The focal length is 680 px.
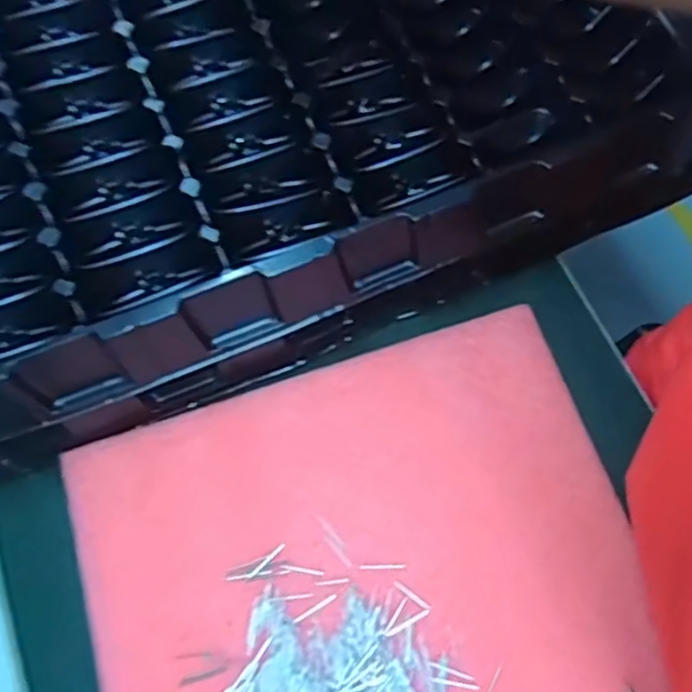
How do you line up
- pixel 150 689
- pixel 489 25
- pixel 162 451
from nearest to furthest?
1. pixel 150 689
2. pixel 162 451
3. pixel 489 25

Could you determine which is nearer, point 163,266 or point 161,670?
point 161,670

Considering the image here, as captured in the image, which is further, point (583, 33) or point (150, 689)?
point (583, 33)

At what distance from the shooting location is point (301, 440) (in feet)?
1.218

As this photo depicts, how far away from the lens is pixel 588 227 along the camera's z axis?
411mm

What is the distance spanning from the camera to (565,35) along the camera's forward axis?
41.4cm

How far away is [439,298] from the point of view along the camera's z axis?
1.345ft

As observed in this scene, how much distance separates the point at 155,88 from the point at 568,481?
31.8 cm

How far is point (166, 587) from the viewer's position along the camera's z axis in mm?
351

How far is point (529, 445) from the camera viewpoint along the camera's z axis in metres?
0.353

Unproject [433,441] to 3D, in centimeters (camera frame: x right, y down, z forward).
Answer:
(5.0, 5.1, 36.2)

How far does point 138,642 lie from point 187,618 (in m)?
0.024

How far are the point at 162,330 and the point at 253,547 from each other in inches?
4.53

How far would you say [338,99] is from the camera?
1.339 feet

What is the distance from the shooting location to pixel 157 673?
0.336 meters

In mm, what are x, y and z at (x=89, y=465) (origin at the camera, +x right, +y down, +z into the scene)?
(-125, 63, 382)

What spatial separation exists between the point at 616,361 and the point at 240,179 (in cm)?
23.3

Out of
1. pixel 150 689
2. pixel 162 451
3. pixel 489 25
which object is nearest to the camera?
pixel 150 689

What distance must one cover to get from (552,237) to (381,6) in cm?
17.1

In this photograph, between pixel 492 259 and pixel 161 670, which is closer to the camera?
pixel 161 670

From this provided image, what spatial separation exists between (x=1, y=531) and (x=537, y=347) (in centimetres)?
30.2

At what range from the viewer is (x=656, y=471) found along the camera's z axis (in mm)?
233

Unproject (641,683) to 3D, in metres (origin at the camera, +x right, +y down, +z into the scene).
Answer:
(0.137, 0.157, 0.288)
